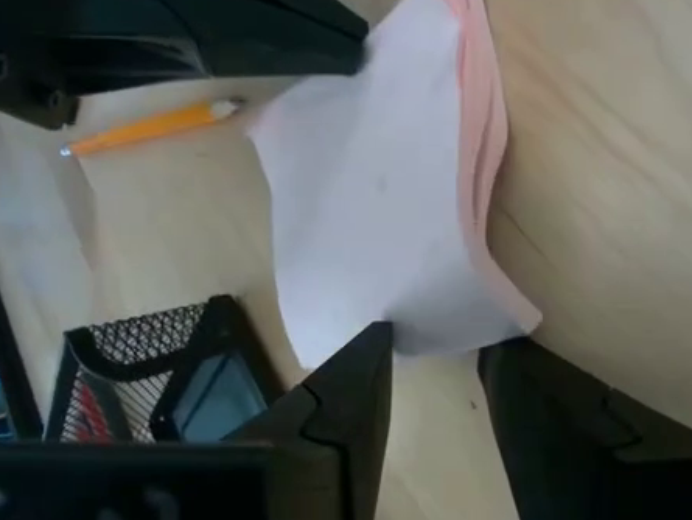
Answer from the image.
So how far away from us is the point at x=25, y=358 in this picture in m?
Looks like 0.452 m.
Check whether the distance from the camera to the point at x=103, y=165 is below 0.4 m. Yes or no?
Yes.
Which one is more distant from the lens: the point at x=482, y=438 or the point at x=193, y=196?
The point at x=193, y=196, by depth.
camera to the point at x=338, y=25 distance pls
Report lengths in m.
Its depth is about 0.116 m.
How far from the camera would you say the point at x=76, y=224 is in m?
The depth is 0.289 m.
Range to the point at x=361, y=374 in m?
About 0.079 m.
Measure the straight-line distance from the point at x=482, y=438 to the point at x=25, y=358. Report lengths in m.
~0.462 m
